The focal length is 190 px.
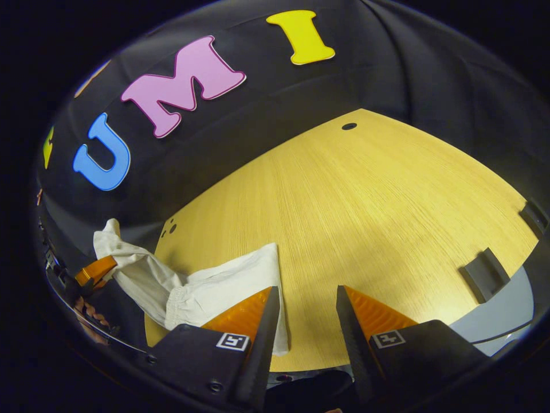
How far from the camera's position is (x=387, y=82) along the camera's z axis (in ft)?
1.537

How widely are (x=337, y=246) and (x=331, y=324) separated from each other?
0.143 metres

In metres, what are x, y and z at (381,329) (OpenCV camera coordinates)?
(0.053, 0.076, 0.065)

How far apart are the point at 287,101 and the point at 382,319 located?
2.234 feet

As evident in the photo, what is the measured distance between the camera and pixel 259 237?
411 mm

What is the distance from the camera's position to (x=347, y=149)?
1.519ft

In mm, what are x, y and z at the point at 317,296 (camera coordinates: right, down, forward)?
(58, 153, 239)

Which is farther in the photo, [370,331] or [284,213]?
[284,213]

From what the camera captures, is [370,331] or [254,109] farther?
[254,109]

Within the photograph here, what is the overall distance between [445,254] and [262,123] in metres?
0.659

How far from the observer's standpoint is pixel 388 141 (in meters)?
0.390

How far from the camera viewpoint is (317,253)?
29.4 centimetres

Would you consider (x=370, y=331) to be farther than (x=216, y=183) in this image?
No

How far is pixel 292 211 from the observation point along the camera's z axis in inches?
16.00

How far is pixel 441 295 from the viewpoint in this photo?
12.8cm

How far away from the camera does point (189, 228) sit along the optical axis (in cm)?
66.7

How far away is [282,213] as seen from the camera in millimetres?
425

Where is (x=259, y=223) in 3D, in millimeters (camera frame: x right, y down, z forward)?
(-38, 46, 445)

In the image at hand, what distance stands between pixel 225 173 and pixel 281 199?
1.201 ft

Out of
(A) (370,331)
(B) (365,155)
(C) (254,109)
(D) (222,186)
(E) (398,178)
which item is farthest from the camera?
(D) (222,186)

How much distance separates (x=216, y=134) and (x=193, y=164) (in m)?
0.160

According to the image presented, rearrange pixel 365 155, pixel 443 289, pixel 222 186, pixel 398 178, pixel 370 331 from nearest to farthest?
pixel 370 331 < pixel 443 289 < pixel 398 178 < pixel 365 155 < pixel 222 186

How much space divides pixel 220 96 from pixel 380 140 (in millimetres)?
514
